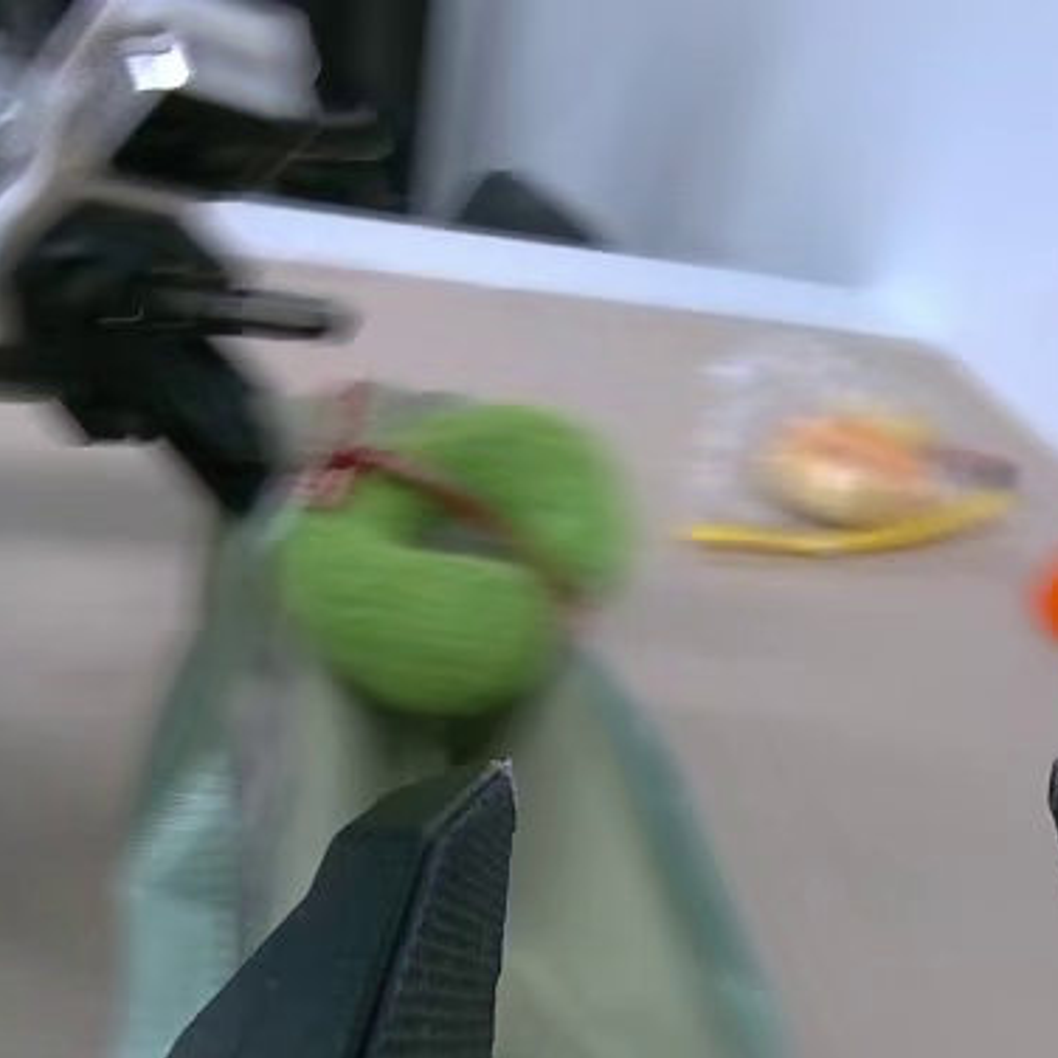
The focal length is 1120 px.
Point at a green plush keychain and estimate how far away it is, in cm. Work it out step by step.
Location: (440, 626)
Endpoints: (334, 456), (562, 626)
Apparent size = sqrt((562 - 334)**2 + (626 - 456)**2) = 284 px
True size ~ 5.9 cm
Distance from the camera = focal length * true size / apparent size = 1120 * 5.9 / 284 = 23.3 cm
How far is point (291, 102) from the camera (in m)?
0.283
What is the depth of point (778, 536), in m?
0.584
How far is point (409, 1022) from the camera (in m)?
0.069
